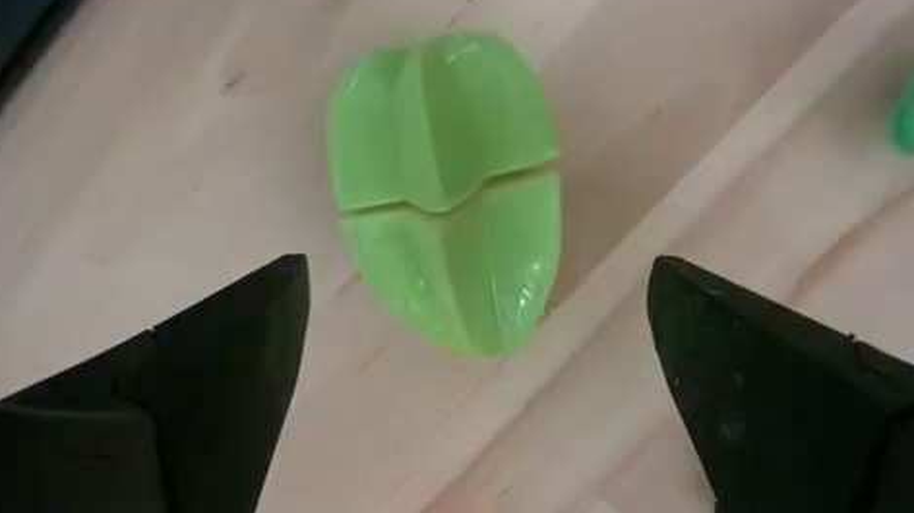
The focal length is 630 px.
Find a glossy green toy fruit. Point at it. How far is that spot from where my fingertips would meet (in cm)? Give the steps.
Where the fingertips would meet: pixel (484, 284), depth ≈ 11.0 cm
Glossy green toy fruit: pixel (444, 140), depth ≈ 12.2 cm
Ahead = object depth − fingertip depth = 12.2 − 11.0 = 1.2 cm
Right of the fingertips ≈ -0.7 cm
Down from the fingertips ≈ -2.6 cm
Total distance = √(ahead² + right² + down²) = √(1.2² + (-0.7)² + (-2.6)²) = 2.9 cm
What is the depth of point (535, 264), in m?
0.133
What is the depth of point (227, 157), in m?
0.162
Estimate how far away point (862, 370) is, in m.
0.067
